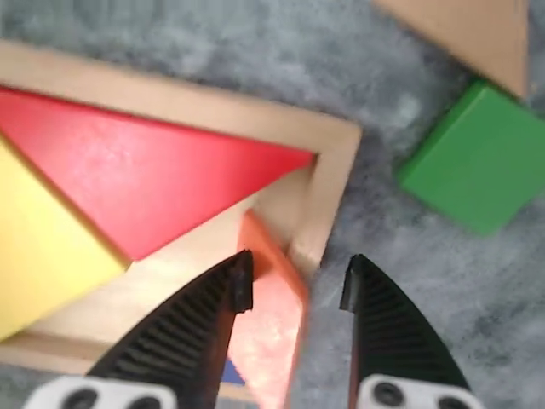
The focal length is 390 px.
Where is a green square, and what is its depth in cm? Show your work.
Location: (481, 163)
Edge pixels: (436, 124), (529, 199)
Apparent span = √((529 − 436)² + (199 − 124)²) = 119 px
Real span ≈ 3.6 cm
Depth = focal length × real span ÷ apparent span = 390 × 3.6 ÷ 119 = 11.8 cm
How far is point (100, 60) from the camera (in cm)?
10.8
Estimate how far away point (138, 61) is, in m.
0.107
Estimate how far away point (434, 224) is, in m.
0.128
